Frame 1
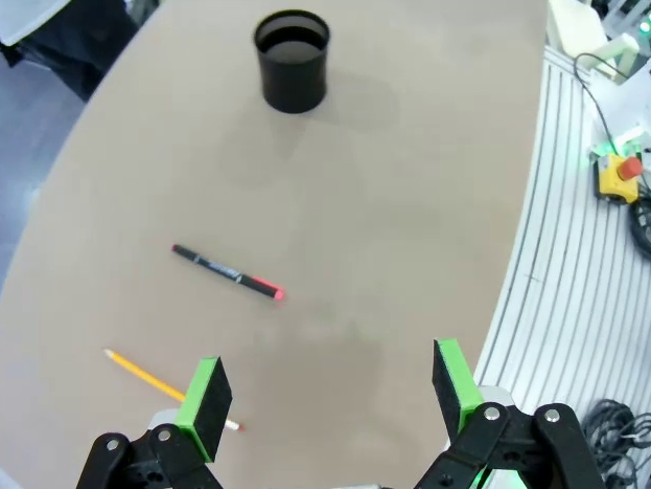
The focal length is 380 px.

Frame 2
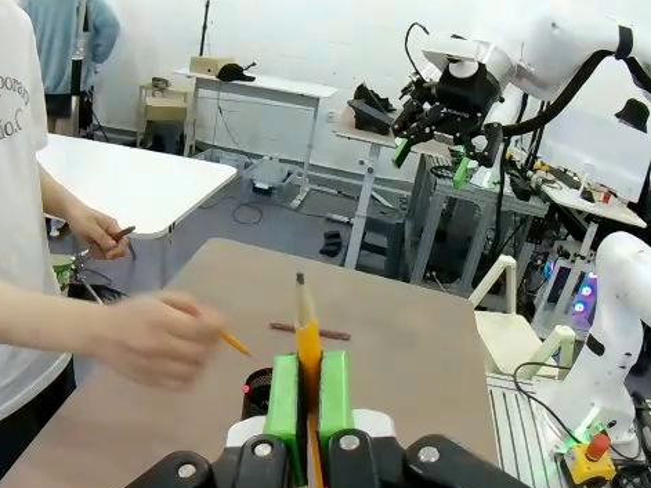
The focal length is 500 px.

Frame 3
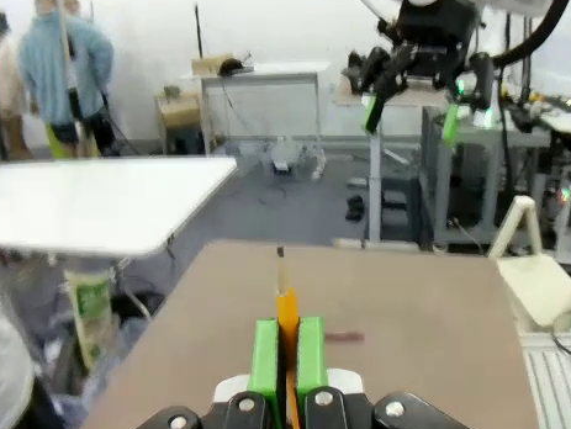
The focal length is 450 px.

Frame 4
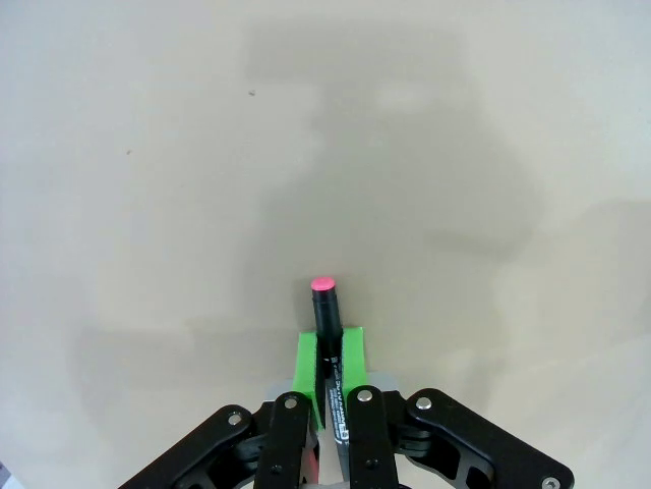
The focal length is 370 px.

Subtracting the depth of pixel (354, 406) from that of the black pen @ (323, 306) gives 0.042 m.
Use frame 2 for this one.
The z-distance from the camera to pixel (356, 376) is 0.770 m.
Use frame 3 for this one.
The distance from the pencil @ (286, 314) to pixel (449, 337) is 0.578 m.
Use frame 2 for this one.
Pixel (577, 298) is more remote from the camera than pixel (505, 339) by 1.381 m.
